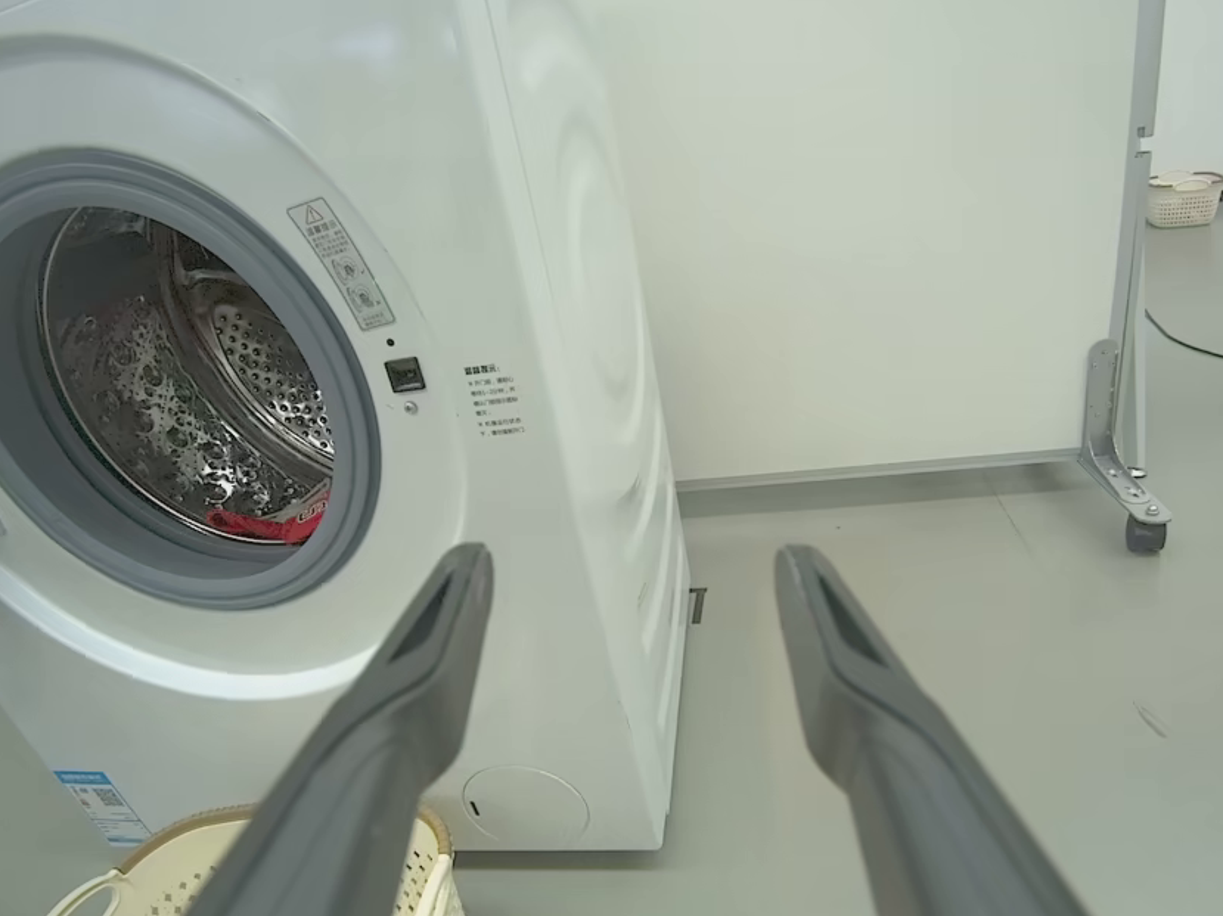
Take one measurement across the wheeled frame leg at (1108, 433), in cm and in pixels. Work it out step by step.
Physical size ≈ 26.0 cm
Edge pixels: (1087, 361), (1144, 552)
Apparent size = √((1144 − 1087)² + (552 − 361)²) = 199 px
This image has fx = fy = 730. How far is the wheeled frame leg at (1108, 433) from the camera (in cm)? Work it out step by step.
Distance from the camera = focal length × physical size / apparent size = 730 × 26.0 / 199 = 95.4 cm
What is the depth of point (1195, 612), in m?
0.790
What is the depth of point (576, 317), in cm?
49.0
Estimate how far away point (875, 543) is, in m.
1.032
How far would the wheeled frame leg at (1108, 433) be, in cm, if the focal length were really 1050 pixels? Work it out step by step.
Distance from the camera = focal length × physical size / apparent size = 1050 × 26.0 / 199 = 137.2 cm
